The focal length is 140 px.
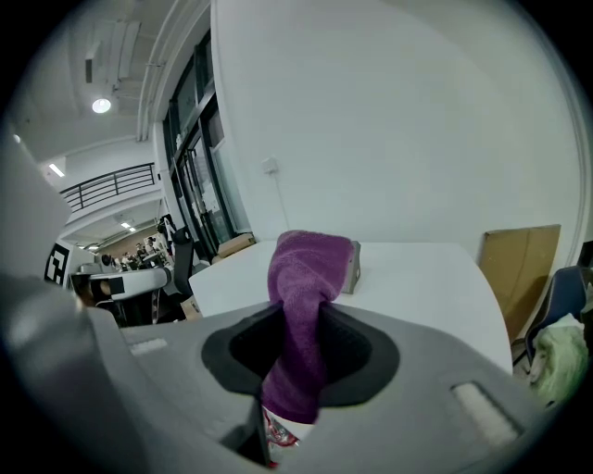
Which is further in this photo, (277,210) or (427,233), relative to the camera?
(277,210)

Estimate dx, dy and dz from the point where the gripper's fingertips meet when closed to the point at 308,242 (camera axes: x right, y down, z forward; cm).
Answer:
(1.4, -4.8, 0.3)

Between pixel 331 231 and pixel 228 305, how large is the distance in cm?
60.5

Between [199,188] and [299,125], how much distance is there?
8.032 ft

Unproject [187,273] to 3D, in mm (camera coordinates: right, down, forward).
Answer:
(-1033, 351, 1087)

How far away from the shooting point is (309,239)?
0.362ft

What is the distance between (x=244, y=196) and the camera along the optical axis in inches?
41.67

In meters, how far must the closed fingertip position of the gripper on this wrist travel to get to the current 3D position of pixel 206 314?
0.44

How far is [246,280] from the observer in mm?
540

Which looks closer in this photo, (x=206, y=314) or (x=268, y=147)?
(x=206, y=314)

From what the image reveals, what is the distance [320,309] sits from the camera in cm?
8.8

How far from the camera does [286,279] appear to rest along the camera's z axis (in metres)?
0.10

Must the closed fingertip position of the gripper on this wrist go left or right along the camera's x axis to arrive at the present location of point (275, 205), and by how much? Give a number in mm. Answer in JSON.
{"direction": "left", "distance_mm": 149}

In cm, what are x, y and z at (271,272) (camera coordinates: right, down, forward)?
(-2.2, 2.9, 10.9)

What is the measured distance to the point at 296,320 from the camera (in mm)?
87

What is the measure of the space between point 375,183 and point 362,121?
28.8cm

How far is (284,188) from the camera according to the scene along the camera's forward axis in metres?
0.84

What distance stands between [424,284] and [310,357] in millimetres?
340

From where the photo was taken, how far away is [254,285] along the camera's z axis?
0.48m

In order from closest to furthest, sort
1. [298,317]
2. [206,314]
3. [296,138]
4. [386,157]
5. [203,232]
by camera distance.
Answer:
[298,317] → [206,314] → [386,157] → [296,138] → [203,232]

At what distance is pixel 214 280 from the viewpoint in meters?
0.60

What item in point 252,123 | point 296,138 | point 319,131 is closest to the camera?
point 319,131

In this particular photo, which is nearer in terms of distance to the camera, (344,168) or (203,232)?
(344,168)

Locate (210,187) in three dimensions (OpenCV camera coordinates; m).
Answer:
(-1.407, -0.778, 1.976)

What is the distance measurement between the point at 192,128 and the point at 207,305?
2.76 meters

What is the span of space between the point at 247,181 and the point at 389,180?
92.6cm

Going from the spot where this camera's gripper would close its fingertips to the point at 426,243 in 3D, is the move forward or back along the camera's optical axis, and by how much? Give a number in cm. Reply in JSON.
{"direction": "forward", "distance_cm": 30.5}
